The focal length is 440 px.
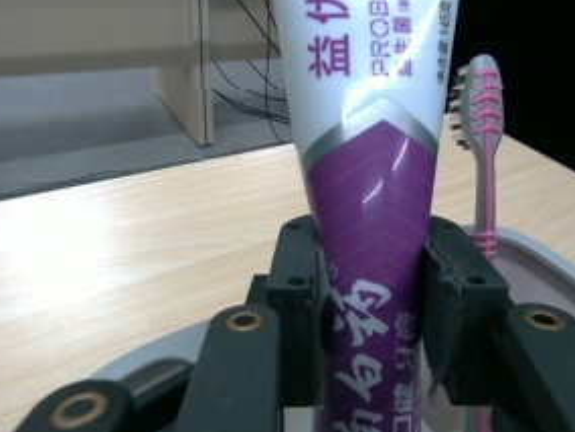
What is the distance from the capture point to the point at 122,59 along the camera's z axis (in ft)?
4.76

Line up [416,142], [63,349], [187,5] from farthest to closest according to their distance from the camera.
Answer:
[187,5] > [63,349] > [416,142]

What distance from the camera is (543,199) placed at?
1.253 ft

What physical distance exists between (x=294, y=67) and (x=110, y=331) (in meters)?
0.20

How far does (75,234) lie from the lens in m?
0.31

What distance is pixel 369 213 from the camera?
0.09 m

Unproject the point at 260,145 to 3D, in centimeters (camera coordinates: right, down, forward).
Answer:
(-10.3, -28.2, 177.7)

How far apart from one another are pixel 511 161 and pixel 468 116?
34.7 centimetres

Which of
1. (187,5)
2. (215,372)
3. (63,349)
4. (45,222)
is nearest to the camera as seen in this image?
(215,372)

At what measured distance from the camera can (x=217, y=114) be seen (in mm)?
1964

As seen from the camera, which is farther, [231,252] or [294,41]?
[231,252]

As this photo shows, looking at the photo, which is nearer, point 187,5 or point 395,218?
point 395,218

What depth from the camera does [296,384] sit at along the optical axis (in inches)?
3.06

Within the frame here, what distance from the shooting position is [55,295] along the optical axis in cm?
26.3

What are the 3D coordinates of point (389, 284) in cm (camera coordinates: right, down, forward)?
(2.1, 1.4, 8.6)

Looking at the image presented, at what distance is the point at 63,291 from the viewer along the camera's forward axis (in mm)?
266

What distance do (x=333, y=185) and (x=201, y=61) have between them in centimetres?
156.4

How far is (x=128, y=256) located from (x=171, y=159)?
56.38 inches

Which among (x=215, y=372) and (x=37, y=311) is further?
(x=37, y=311)

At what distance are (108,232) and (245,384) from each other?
27.6 centimetres

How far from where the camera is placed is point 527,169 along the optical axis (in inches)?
16.85

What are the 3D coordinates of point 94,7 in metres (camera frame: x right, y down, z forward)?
(-0.559, -0.609, 1.344)
